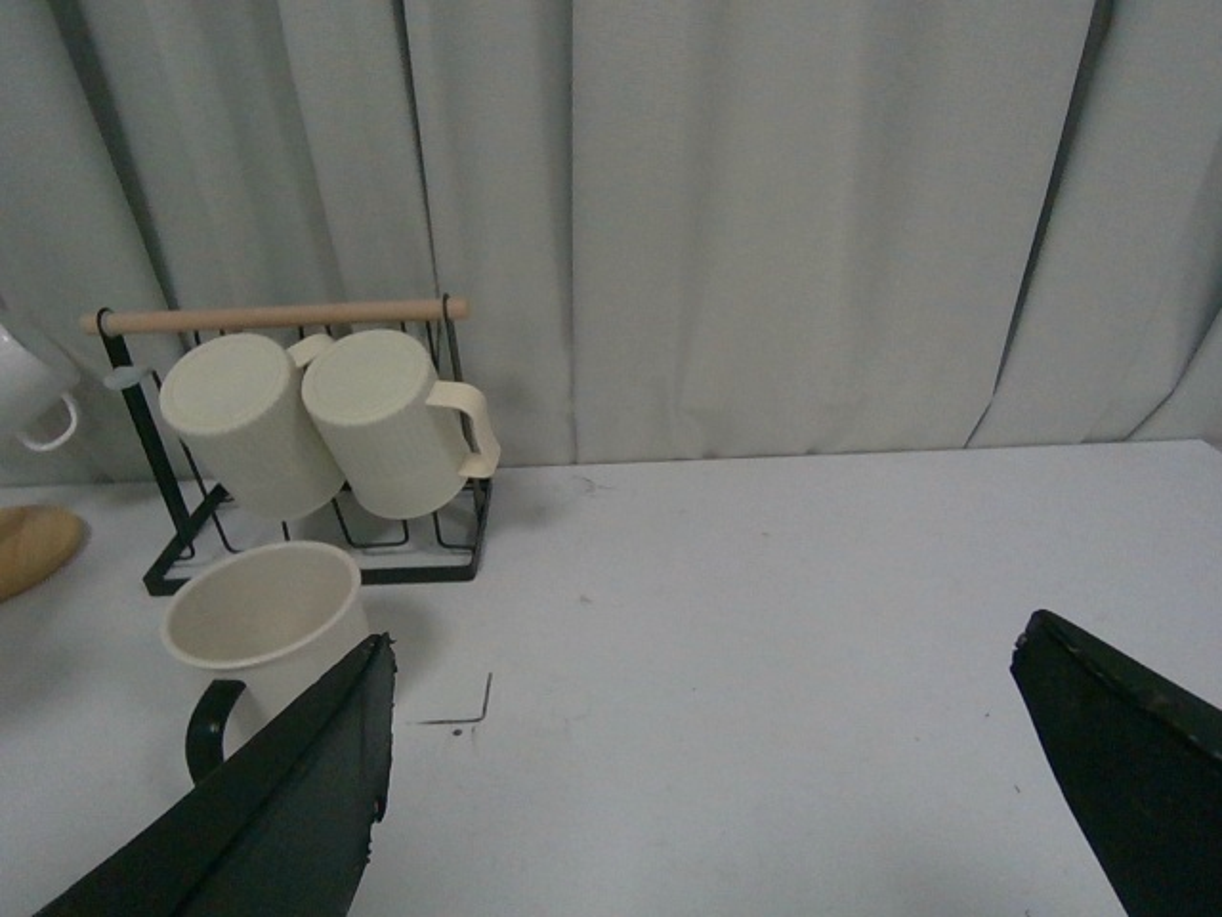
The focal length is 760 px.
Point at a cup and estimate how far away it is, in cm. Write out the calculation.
Position in the image: (379, 405)
Edge pixels: (357, 334), (449, 500)
Size in pixels = sqrt((449 - 357)^2 + (500 - 334)^2) = 190 px
Physical size: about 11.6 cm
Depth = focal length * physical size / size in pixels = 760 * 11.6 / 190 = 46.4 cm
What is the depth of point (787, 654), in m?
0.457
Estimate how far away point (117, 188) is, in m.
0.503
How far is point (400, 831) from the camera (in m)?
0.362
